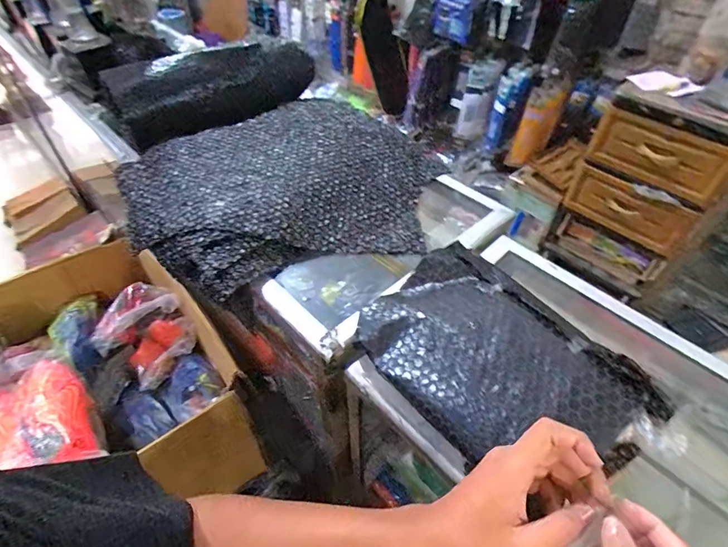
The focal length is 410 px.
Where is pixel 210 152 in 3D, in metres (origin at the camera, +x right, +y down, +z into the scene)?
(-0.273, -0.216, 0.741)

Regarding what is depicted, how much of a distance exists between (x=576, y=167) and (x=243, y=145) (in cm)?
135.8

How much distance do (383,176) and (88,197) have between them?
1.627 metres

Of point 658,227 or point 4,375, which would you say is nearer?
point 4,375

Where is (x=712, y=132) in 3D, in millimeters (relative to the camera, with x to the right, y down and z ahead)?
(1014, -411, 1205)

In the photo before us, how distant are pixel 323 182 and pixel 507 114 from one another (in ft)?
4.959

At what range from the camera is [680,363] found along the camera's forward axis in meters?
1.509

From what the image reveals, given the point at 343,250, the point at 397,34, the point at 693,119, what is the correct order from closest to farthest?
the point at 343,250, the point at 693,119, the point at 397,34

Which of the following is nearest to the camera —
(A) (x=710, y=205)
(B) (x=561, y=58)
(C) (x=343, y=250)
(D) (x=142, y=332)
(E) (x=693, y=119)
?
(C) (x=343, y=250)

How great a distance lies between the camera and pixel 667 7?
1.472m

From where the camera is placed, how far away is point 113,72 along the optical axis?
0.804m

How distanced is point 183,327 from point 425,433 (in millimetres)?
707

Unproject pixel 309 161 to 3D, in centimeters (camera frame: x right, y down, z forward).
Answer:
(-9.8, -20.0, 74.3)

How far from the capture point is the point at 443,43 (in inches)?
76.09

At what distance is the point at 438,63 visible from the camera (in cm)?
203.8

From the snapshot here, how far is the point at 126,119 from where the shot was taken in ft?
2.893

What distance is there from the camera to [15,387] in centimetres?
77.3

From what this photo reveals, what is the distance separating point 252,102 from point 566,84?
1.391m

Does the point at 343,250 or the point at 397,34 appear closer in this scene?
the point at 343,250

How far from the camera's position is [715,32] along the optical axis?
1394mm

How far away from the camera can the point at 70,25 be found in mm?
987

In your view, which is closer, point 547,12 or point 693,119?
point 693,119

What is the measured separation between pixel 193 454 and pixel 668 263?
5.471 ft
